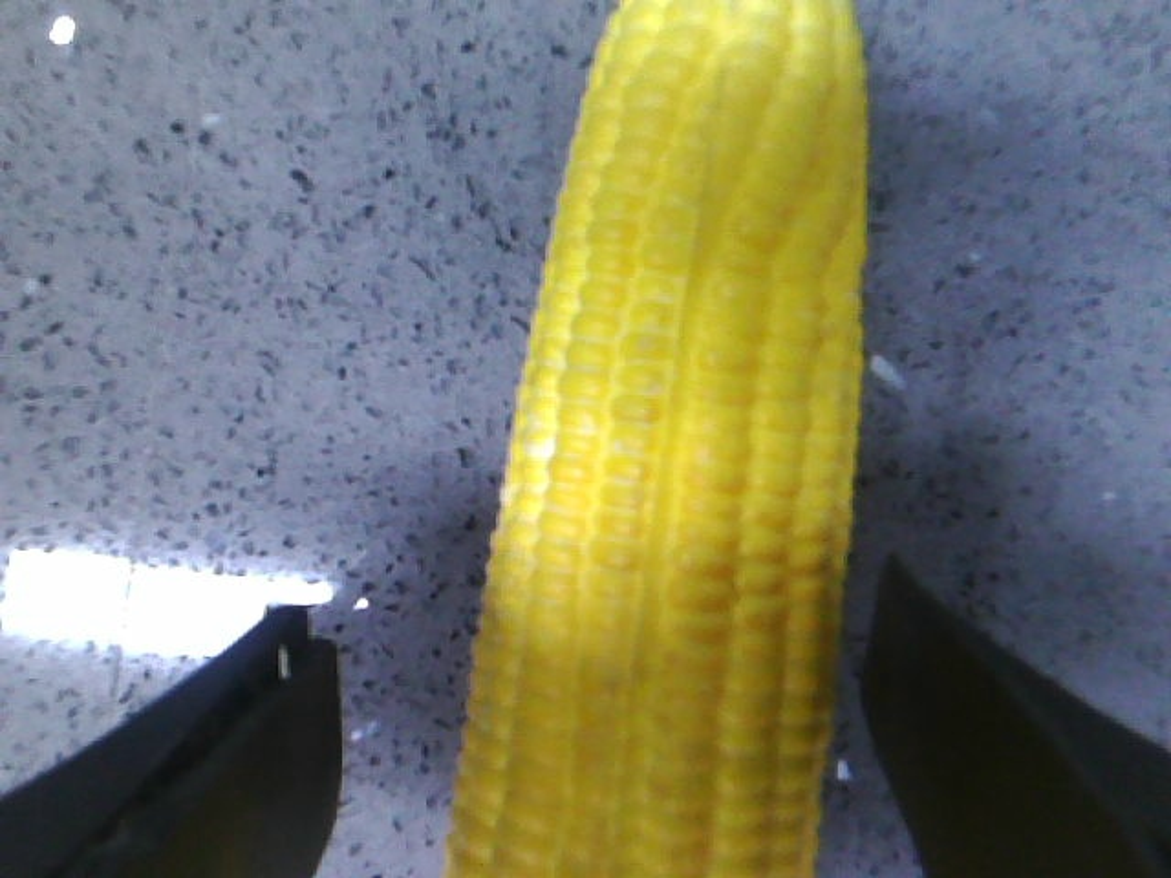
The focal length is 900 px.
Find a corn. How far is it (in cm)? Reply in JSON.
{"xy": [652, 695], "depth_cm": 11.1}
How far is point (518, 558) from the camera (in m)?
0.121
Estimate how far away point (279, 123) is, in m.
0.155
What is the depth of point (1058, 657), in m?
0.161
